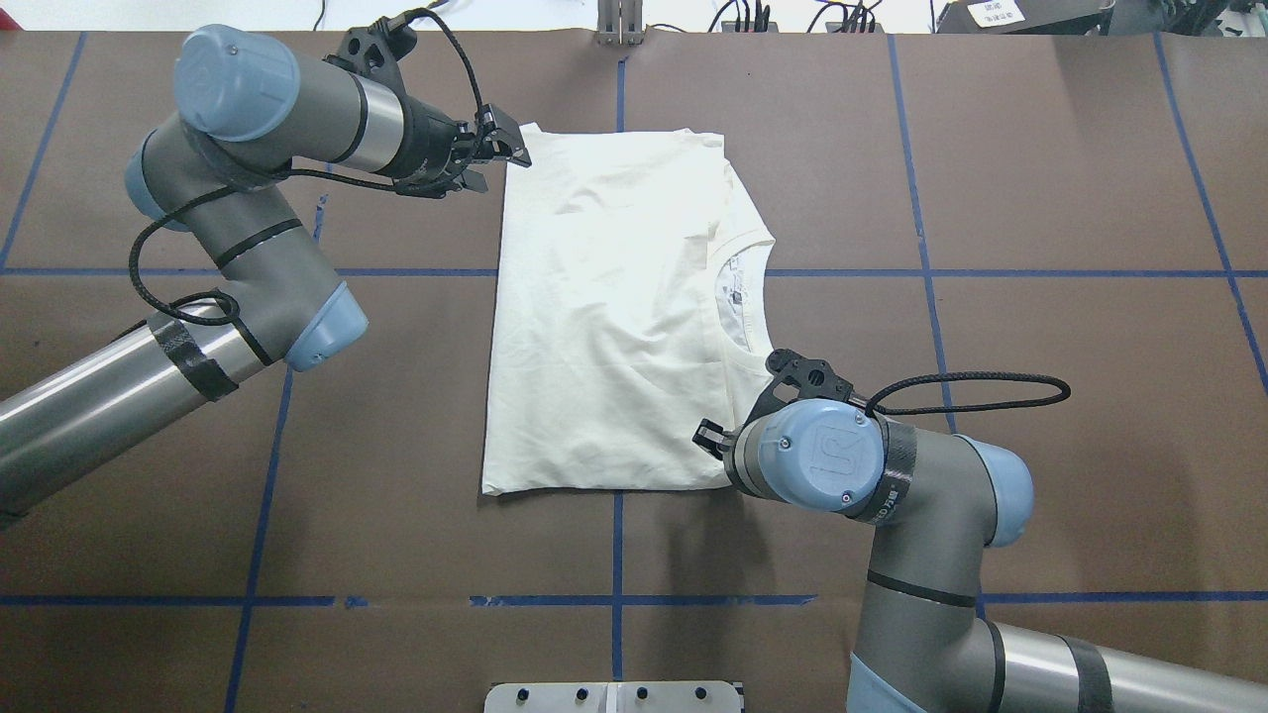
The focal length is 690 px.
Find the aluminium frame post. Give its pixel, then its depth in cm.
(619, 22), 99.0 cm
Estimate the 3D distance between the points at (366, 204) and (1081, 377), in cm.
94.5
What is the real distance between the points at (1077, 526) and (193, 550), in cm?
99.4
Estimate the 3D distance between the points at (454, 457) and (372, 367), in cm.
15.6
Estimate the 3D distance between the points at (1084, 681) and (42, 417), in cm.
73.7
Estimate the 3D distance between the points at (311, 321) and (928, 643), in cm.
52.3
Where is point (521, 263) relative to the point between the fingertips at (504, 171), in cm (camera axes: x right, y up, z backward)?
-0.1, -8.6, -11.9
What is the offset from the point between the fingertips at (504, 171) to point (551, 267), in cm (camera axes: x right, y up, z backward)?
3.7, -9.2, -11.3
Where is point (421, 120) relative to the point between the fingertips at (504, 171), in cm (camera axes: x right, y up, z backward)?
-4.3, 0.4, 15.5
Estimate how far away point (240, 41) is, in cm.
46.3
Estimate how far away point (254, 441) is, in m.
0.818
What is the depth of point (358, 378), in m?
0.844
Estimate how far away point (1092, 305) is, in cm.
89.0
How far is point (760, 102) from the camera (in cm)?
99.5
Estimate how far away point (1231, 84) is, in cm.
102.2
